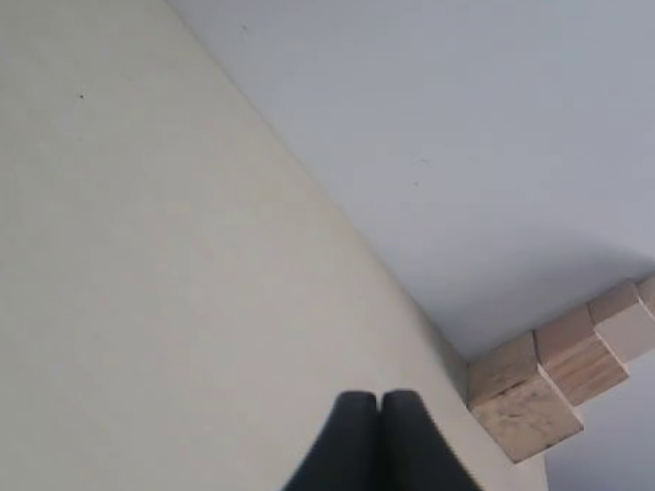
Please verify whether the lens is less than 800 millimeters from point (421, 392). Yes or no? yes
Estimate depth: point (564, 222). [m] around 0.638 meters
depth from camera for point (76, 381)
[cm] around 33.3 centimeters
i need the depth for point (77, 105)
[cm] around 45.5 centimeters
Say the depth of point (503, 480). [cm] around 63.5 centimeters
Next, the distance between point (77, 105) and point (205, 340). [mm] around 168 millimeters
